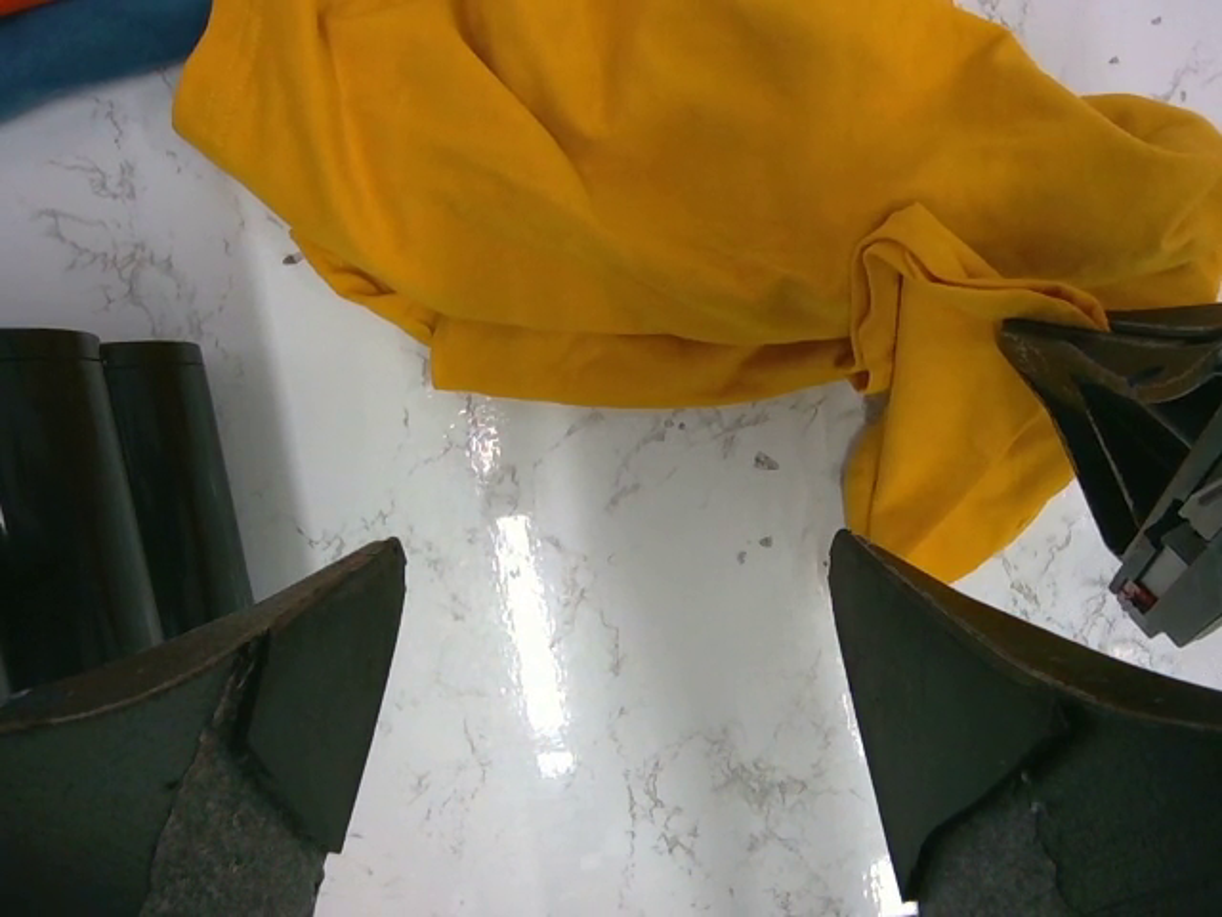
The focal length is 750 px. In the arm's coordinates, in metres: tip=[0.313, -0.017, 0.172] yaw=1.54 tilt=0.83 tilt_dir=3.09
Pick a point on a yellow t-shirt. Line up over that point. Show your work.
Yellow t-shirt: at (625, 201)
Where the gripper would land: (607, 485)
Offset right in the picture ≈ 0.007 m
Offset up in the picture ≈ 0.101 m
Picture right, in the arm's axes = (cos(yaw), sin(yaw)) = (cos(1.54), sin(1.54)) = (0.031, 1.000)
Picture up, in the arm's axes = (-sin(yaw), cos(yaw)) = (-1.000, 0.031)
Move = offset right × picture right + offset up × picture up = 0.007 × (0.031, 1.000) + 0.101 × (-1.000, 0.031) = (-0.101, 0.010) m
New position = tip + move = (0.313, -0.017) + (-0.101, 0.010) = (0.212, -0.007) m
Distance to move = √((-0.101)² + 0.010²) = 0.101 m
Lined up already (within 0.02 m)? 0.101 ≥ 0.02, so no
